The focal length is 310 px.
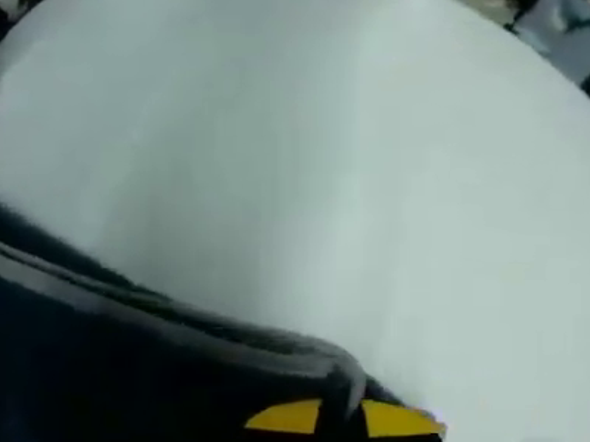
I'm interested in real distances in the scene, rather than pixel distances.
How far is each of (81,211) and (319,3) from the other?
236 millimetres

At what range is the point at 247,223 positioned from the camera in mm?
143

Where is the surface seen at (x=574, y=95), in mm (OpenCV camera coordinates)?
(371, -195, 277)

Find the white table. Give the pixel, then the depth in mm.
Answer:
(328,142), 166 mm

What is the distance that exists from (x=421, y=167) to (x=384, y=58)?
9.7 centimetres

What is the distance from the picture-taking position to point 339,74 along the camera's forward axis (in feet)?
0.617

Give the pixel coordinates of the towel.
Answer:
[62,392]

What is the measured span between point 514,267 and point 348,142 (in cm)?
12.5

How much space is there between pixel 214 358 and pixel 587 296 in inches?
10.37

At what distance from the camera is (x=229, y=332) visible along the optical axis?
0.121 meters

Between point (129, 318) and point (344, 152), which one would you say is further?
point (344, 152)

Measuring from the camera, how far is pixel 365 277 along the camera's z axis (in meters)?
0.141

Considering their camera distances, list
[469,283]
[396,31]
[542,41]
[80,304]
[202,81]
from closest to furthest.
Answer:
[80,304]
[469,283]
[202,81]
[396,31]
[542,41]

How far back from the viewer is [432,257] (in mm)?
149

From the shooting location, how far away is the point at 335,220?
0.149m

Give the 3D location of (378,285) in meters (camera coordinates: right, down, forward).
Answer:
(0.039, 0.030, 0.140)

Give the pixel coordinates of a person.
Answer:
(571, 2)

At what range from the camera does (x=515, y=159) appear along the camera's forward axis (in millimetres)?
190

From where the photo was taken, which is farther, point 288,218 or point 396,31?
point 396,31

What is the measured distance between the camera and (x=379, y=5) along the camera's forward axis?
0.239 m
